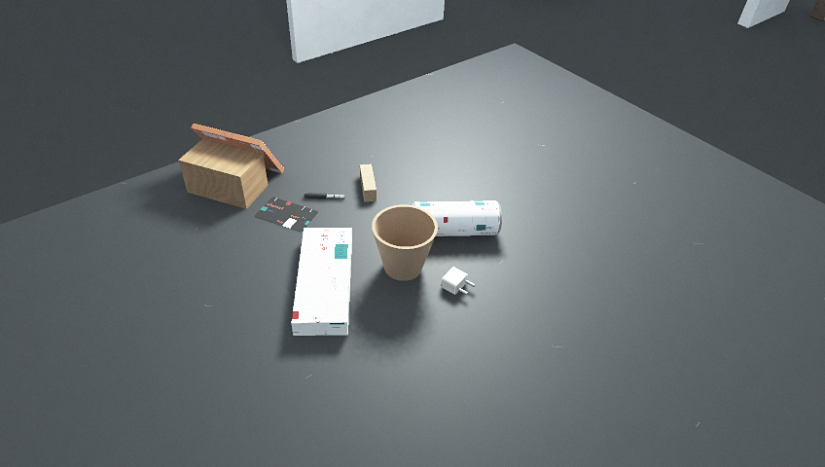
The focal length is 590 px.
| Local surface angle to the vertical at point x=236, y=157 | 90 degrees |
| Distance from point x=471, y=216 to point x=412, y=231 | 9.4 centimeters |
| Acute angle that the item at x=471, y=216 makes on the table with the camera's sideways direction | 4 degrees |
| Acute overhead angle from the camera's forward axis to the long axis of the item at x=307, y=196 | 88 degrees |
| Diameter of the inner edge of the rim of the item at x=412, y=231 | 8.2 centimeters |
